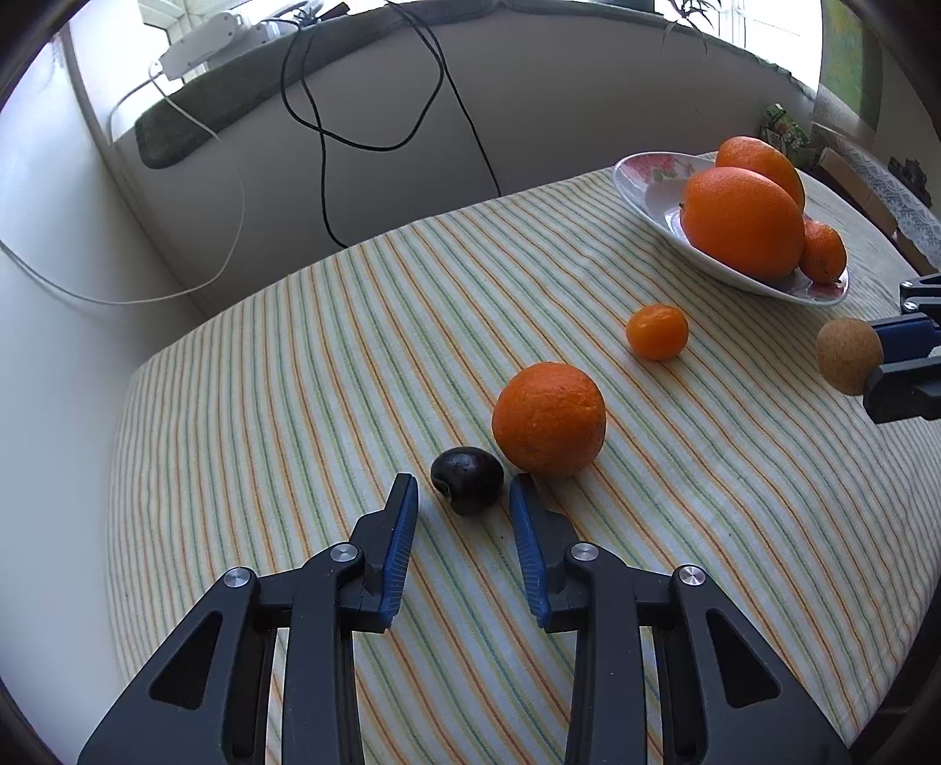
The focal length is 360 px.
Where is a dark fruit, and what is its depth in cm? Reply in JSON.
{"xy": [465, 474], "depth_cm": 11.2}
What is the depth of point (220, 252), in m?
0.336
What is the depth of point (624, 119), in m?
0.403
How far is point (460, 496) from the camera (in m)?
0.112
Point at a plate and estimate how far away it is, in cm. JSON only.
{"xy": [651, 182], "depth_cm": 20.2}
